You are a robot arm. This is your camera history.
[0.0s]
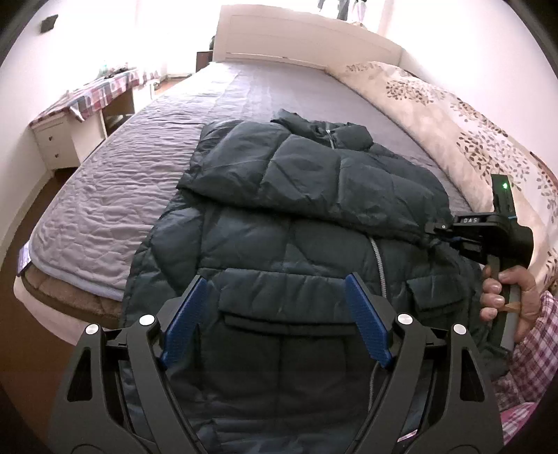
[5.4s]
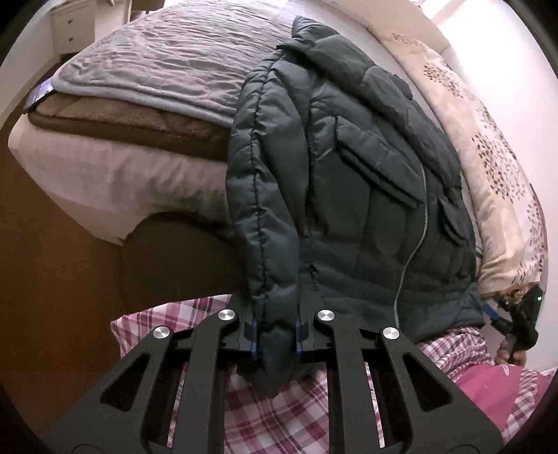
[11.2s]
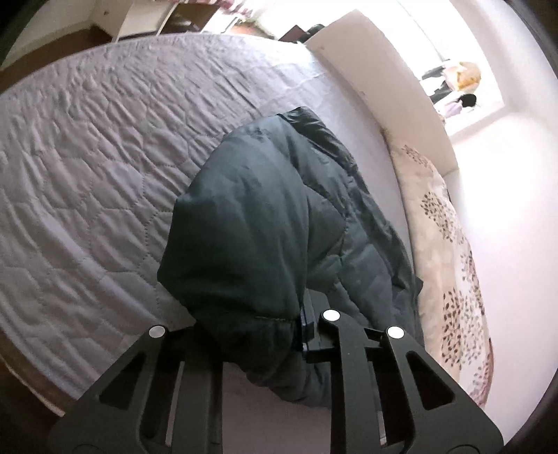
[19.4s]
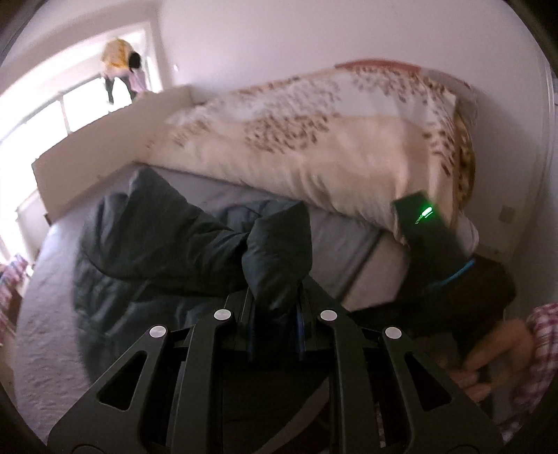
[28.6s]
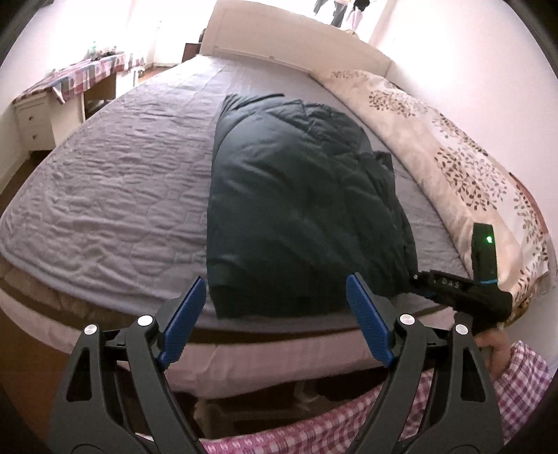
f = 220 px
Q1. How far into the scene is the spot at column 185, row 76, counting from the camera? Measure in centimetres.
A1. 70.9cm

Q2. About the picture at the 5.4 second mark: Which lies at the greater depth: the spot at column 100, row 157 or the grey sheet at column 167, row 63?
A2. the grey sheet at column 167, row 63

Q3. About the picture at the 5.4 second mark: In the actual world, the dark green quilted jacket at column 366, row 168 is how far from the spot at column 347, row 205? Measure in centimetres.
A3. 4.7cm

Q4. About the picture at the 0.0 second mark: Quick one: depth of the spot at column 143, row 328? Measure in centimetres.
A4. 6.4cm

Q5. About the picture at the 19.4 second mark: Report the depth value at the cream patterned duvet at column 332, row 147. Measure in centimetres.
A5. 51.6cm

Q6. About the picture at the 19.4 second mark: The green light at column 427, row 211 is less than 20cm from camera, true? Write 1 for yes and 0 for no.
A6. 1

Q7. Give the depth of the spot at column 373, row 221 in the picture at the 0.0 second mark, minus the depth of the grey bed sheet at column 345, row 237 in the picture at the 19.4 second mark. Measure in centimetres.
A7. -12.9cm

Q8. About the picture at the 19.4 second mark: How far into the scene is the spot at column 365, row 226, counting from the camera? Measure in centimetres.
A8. 39.3cm

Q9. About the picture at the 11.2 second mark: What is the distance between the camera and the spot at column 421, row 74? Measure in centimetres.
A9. 199.8cm

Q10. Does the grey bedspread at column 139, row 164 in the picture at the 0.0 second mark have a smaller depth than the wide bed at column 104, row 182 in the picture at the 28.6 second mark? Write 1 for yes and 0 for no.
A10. 0

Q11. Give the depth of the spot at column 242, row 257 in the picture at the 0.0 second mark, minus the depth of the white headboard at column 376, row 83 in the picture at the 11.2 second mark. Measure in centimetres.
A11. -114.2cm

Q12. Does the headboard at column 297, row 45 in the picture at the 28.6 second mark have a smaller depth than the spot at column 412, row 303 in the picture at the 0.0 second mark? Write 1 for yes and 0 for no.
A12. 0

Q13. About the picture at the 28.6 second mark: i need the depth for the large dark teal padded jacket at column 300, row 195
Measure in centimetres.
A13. 18.1cm

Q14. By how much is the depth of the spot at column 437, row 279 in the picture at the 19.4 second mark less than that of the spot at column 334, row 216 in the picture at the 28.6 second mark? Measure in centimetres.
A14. 7.2cm

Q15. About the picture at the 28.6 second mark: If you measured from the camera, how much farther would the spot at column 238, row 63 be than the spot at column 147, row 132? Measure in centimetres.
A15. 82.7cm

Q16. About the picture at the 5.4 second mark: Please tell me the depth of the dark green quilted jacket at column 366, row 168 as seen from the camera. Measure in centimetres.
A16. 18.5cm

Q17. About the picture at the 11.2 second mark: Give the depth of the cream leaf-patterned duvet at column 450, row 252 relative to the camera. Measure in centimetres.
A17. 76.5cm

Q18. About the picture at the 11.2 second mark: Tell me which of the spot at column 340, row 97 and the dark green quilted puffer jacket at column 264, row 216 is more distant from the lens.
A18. the spot at column 340, row 97

